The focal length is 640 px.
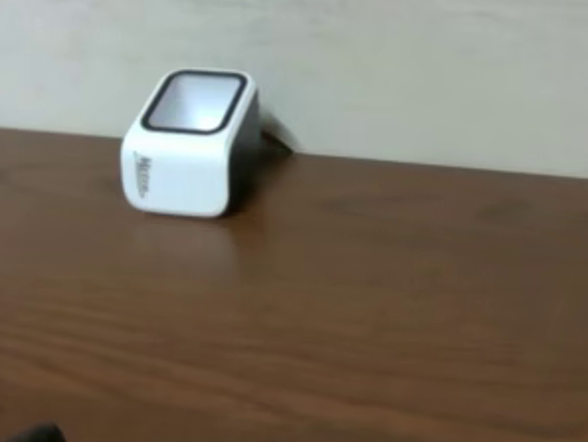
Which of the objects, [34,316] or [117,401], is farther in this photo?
[34,316]

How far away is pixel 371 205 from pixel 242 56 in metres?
0.18

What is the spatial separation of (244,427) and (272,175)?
0.939ft

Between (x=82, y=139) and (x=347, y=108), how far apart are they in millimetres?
264

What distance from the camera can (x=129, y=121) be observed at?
2.106 feet

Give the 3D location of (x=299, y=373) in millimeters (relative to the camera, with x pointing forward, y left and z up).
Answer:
(351, -4, -83)

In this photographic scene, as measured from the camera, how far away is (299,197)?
534mm

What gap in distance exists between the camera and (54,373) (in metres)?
0.36

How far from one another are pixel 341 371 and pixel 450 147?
0.28m

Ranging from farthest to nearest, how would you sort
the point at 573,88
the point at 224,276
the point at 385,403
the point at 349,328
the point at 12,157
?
1. the point at 12,157
2. the point at 573,88
3. the point at 224,276
4. the point at 349,328
5. the point at 385,403

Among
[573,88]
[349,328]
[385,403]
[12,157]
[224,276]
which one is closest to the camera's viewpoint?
[385,403]

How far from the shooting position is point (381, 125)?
1.853 ft

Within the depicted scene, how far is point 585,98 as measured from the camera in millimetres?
511

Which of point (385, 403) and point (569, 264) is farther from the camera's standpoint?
point (569, 264)

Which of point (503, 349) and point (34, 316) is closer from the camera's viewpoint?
point (503, 349)

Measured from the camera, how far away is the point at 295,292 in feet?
1.37

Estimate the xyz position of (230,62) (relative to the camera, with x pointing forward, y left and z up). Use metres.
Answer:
(0.581, 0.052, 0.138)

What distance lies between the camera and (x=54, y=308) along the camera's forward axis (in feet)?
1.38

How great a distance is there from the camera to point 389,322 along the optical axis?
38.6 cm

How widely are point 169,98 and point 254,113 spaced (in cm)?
6.6

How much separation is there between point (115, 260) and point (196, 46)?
0.22 metres

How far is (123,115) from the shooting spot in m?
0.64

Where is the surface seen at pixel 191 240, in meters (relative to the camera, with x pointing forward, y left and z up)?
(0.481, 0.072, -0.015)
